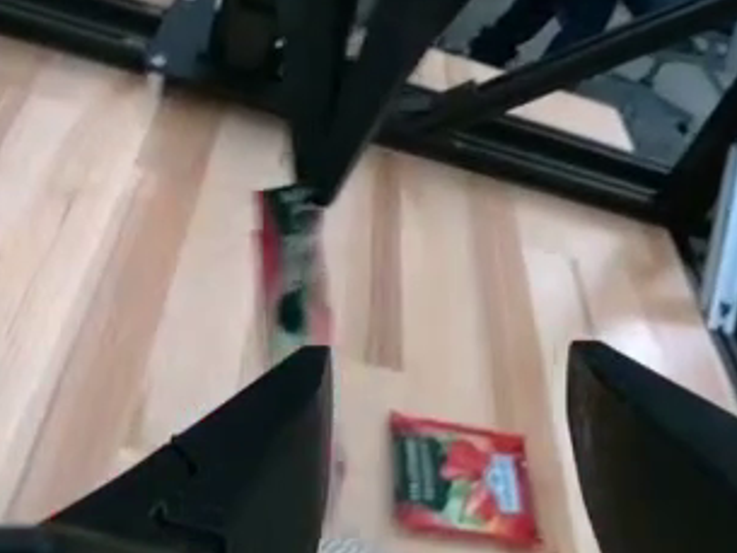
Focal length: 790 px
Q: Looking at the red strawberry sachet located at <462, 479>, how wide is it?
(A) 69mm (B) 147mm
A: (A)
